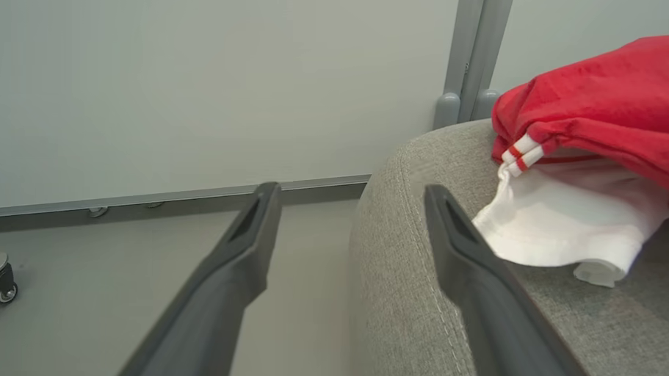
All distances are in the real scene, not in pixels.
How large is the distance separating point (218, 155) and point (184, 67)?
0.518ft

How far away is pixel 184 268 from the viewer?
0.624 meters

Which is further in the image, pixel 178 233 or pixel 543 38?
pixel 178 233

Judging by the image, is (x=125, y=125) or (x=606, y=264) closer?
(x=606, y=264)

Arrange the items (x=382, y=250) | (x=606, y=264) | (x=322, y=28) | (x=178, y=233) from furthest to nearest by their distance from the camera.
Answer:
(x=178, y=233)
(x=322, y=28)
(x=382, y=250)
(x=606, y=264)

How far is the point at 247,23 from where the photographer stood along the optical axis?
47.4cm

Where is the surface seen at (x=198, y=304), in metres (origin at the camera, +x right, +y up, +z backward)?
(-0.026, -0.022, -0.071)

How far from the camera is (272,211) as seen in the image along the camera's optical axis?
0.100 meters

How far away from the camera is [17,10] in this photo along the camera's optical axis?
42.9cm

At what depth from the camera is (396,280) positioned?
243 mm

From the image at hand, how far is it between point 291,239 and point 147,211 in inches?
12.13

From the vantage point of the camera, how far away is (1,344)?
1.743 feet

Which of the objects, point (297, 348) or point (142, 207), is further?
point (142, 207)

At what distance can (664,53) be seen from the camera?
171mm

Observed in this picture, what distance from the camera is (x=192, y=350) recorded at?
0.063 m

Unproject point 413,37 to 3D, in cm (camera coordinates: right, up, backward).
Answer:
(11.6, 22.0, -51.1)

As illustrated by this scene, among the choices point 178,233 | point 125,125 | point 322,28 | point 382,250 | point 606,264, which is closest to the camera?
point 606,264

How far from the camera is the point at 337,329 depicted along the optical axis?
1.760ft

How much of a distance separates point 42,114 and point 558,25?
31.04 inches

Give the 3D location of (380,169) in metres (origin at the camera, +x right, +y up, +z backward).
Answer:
(0.044, 0.018, -0.341)

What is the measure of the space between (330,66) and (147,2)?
25.6 cm

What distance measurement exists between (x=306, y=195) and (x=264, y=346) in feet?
1.016

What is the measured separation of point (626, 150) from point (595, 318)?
0.275 feet
